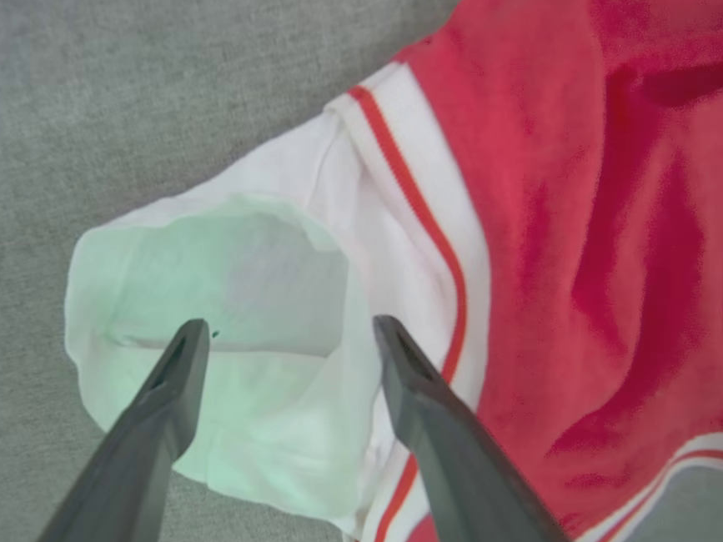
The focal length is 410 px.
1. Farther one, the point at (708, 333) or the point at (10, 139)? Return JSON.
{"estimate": "point at (708, 333)"}
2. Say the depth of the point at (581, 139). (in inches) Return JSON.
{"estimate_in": 5}
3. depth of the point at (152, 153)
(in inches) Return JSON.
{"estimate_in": 4}
